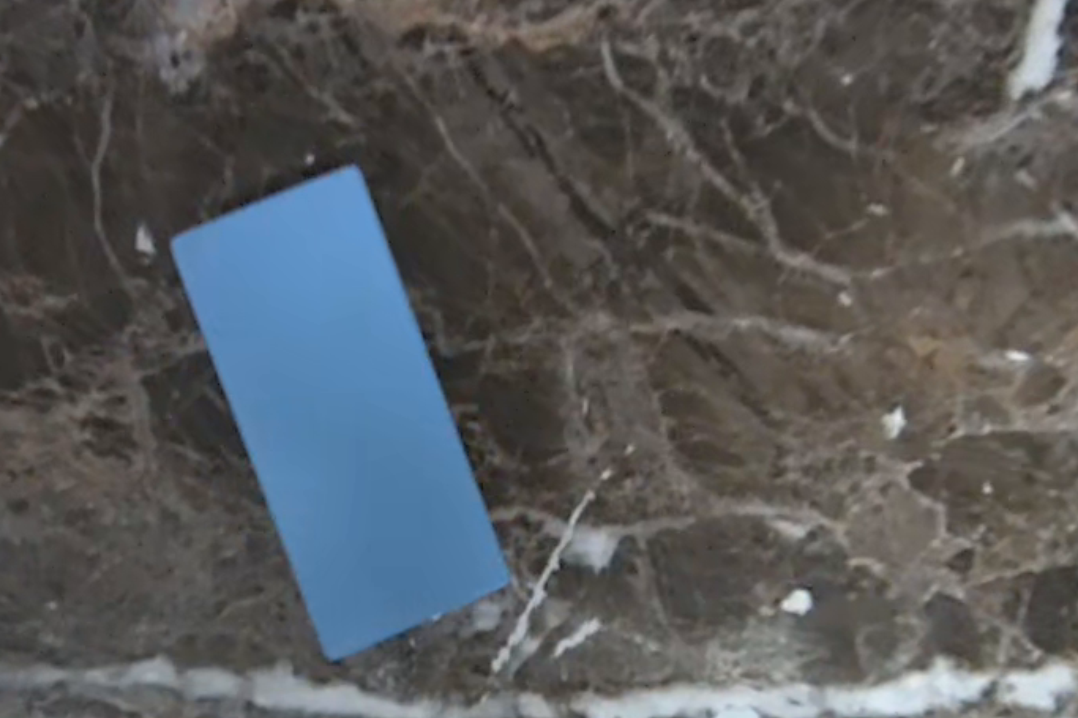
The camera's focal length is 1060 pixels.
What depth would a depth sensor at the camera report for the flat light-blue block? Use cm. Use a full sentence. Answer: The flat light-blue block sits 15.0 centimeters from the camera.
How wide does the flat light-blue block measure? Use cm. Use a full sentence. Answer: In reality, the flat light-blue block is 2.9 centimeters wide.
